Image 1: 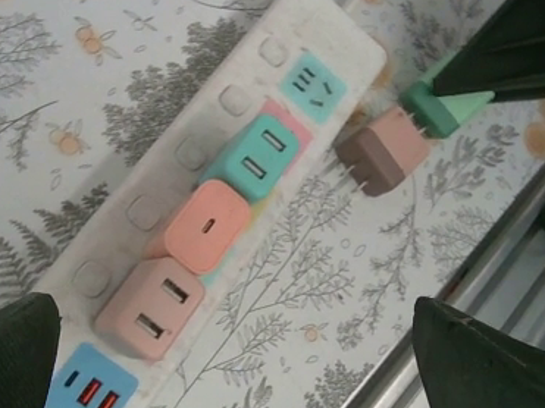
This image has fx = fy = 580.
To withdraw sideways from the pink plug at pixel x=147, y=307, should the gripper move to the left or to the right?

Right.

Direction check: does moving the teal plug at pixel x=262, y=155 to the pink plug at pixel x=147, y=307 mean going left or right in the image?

Left.

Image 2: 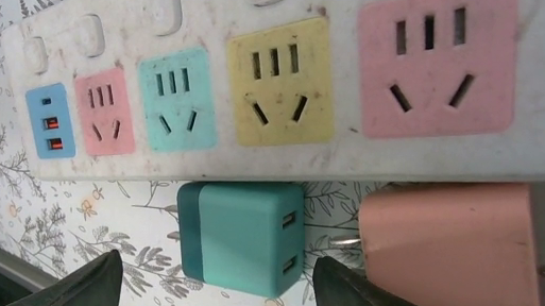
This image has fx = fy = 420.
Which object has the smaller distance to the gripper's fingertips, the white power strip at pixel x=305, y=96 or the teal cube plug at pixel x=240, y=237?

The teal cube plug.

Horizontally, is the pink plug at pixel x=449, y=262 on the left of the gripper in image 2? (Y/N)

N.

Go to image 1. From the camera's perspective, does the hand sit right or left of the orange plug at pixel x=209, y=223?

Right.

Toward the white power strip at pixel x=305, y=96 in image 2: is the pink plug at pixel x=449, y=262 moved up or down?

Up.

